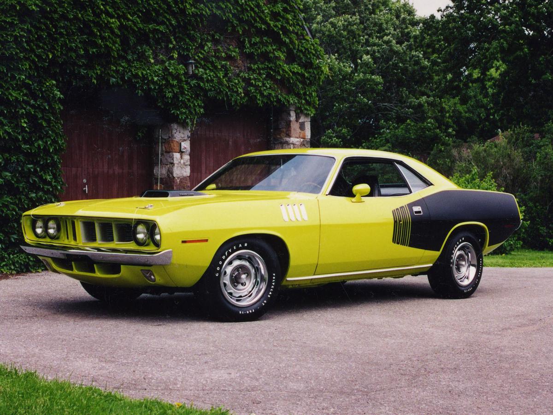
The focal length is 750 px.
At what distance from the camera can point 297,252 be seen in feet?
22.0

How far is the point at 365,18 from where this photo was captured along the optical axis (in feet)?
120

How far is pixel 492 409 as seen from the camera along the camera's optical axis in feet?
13.0

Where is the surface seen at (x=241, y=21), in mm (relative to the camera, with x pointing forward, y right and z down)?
(13805, -647, -3410)

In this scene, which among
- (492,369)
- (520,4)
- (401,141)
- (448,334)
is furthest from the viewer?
(401,141)

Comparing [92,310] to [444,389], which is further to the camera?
[92,310]

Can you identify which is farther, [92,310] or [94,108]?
[94,108]

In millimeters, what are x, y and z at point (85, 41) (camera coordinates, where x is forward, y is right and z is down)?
(11227, -2849, -2471)

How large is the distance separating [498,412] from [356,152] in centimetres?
411

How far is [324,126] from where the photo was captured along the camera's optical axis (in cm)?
3628

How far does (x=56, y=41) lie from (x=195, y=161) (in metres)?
3.74

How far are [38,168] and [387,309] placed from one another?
5.73m

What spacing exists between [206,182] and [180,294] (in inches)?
53.2

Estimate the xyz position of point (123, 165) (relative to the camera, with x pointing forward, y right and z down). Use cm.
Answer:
(1285, -261, -72)

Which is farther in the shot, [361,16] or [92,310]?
[361,16]

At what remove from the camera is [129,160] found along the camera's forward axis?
12.9 meters

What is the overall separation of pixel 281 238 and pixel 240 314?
2.46 ft

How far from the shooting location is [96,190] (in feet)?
40.7

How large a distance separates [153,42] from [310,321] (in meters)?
7.14

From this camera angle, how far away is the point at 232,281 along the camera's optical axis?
250 inches

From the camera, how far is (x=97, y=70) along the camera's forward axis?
11.3 meters

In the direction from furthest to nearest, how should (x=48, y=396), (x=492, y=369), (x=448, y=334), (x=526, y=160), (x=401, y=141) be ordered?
1. (x=401, y=141)
2. (x=526, y=160)
3. (x=448, y=334)
4. (x=492, y=369)
5. (x=48, y=396)

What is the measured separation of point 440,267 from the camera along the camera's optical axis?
812 centimetres
